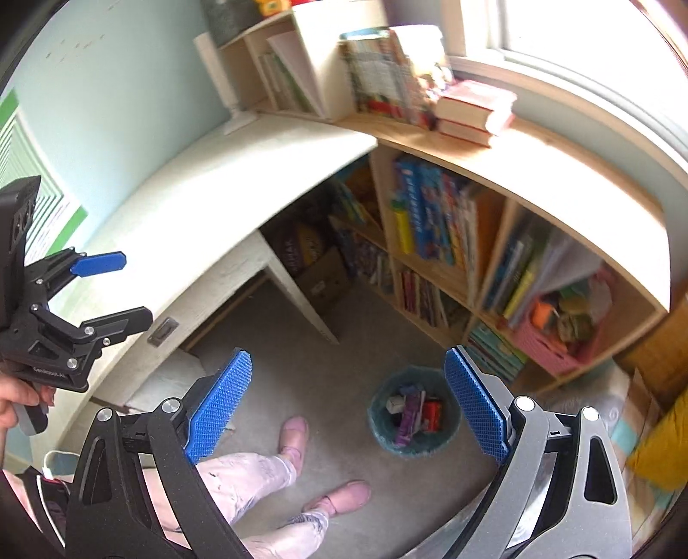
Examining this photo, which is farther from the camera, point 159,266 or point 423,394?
point 423,394

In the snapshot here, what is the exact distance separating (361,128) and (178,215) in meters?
0.396

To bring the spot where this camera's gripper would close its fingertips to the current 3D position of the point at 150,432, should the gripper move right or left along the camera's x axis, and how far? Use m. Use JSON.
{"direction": "left", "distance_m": 0.061}

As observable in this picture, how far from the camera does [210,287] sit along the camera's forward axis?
47.6 cm

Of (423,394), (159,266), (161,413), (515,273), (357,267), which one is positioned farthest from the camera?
(357,267)

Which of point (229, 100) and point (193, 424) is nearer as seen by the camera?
point (193, 424)

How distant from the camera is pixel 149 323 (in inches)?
5.35

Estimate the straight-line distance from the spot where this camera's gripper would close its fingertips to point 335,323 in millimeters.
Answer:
956

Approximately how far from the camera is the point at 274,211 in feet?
1.177

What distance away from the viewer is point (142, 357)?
1.400 feet

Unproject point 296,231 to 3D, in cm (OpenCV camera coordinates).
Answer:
(-17.0, -16.3, 86.1)

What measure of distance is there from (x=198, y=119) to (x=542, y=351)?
3.913ft

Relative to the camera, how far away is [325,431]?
2.738 feet

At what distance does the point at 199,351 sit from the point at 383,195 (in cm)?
113.1

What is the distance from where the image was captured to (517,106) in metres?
0.388

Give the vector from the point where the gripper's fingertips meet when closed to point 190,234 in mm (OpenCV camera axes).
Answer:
(-254, -111, 238)

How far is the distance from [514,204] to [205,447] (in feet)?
1.331

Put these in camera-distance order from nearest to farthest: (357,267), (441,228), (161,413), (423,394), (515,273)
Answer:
(161,413) → (515,273) → (441,228) → (423,394) → (357,267)

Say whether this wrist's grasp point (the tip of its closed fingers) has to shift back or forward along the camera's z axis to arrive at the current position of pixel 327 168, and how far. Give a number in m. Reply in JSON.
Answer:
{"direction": "forward", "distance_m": 0.251}

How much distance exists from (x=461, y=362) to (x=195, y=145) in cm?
94.5

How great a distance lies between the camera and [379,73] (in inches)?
15.08

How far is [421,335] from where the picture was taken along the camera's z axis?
0.964 metres

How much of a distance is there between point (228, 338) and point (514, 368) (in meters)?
1.166

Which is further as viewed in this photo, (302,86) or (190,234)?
(302,86)

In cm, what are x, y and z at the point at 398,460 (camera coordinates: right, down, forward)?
(17.3, 60.8, 72.7)

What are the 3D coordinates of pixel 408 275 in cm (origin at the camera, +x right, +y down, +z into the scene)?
(19.3, -1.4, 80.9)

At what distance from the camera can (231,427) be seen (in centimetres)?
87.8
